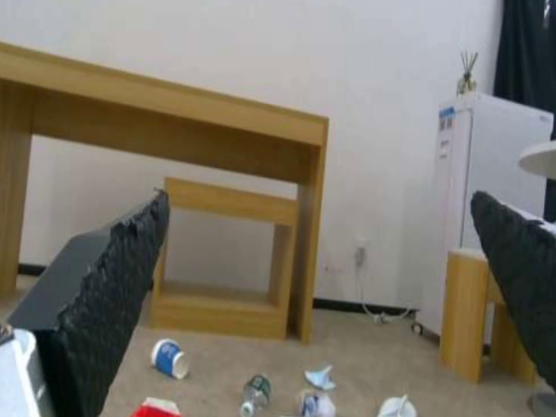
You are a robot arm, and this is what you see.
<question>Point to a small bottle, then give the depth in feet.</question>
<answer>(255, 395), 3.6 feet</answer>
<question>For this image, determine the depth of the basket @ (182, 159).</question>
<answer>I can't see the basket here.</answer>
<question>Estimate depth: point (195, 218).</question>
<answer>Estimated at 7.4 feet.</answer>
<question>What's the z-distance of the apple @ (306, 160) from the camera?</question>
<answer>This image doesn't seem to have an apple in it.</answer>
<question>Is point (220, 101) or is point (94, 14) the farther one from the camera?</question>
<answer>Point (94, 14) is deeper.</answer>
